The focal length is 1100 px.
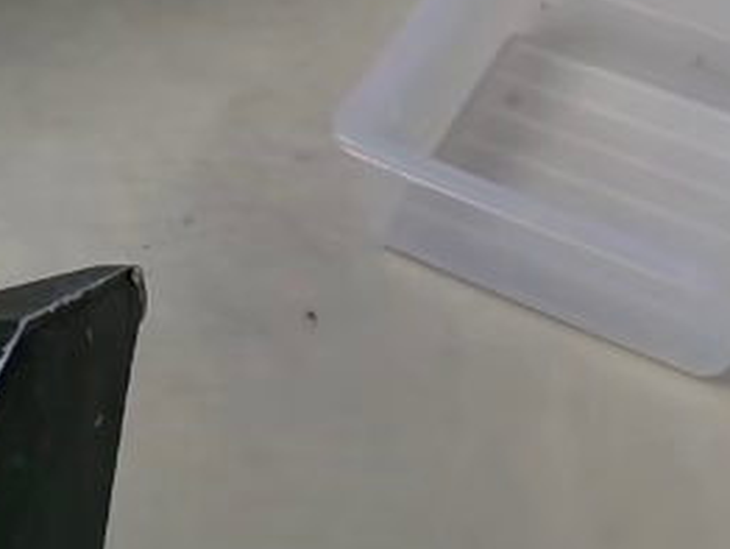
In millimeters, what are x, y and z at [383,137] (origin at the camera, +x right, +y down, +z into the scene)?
(5, -36, 288)

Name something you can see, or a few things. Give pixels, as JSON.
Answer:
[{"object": "table", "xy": [213, 452]}]

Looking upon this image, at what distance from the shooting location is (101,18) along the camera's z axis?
0.332m

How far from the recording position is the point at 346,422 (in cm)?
25.7

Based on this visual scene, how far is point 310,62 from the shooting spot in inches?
12.66

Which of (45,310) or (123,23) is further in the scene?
(123,23)

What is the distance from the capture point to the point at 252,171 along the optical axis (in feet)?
0.980

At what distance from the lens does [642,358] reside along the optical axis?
26.6cm

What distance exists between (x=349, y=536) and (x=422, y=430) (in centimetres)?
3.0

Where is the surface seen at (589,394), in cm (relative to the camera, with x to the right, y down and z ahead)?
(5.3, 2.8, 26.1)

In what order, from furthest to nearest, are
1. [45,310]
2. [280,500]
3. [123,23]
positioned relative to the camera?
[123,23] > [280,500] > [45,310]

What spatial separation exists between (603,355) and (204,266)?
0.102 m

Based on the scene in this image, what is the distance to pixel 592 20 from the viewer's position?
330 mm

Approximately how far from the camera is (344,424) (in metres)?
0.257

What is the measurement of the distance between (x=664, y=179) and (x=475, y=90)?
59mm

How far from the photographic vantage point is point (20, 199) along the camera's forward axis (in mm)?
293

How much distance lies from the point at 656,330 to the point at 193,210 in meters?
0.122
